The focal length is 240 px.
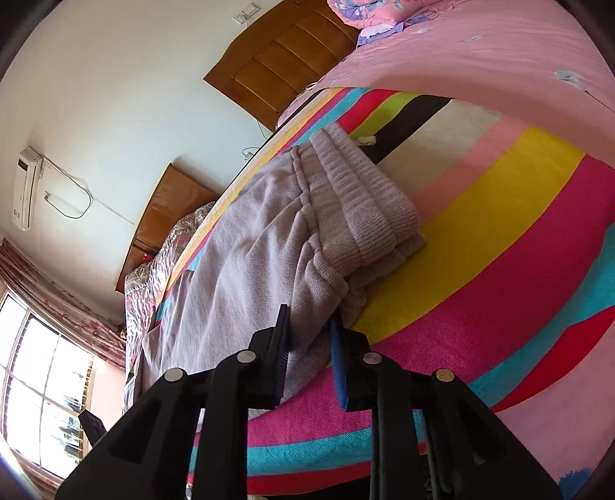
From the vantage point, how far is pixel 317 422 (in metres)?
0.12

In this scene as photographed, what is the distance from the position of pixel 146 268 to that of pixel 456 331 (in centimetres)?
216.3

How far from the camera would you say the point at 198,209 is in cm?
161.1

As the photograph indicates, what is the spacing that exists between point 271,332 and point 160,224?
197.4 cm

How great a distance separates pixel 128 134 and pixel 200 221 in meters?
0.92

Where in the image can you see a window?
[39, 385]

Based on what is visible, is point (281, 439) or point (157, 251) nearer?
point (281, 439)

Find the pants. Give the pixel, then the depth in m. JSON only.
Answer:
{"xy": [261, 269], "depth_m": 0.157}

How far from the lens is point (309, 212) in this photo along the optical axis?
0.488 feet

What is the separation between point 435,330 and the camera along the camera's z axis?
97 mm

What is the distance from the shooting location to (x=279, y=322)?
4.18 inches

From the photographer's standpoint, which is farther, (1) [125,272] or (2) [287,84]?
(1) [125,272]

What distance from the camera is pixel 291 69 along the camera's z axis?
1107mm

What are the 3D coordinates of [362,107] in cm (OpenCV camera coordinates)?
(6.9, -19.5, 26.2)

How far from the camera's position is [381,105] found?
0.757 ft

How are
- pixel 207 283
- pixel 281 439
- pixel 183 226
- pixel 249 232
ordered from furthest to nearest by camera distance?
pixel 183 226
pixel 207 283
pixel 249 232
pixel 281 439

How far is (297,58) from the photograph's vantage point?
1.07m

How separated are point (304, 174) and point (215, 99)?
5.197ft

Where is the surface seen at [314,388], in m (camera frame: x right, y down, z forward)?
(0.003, 0.081, 0.128)
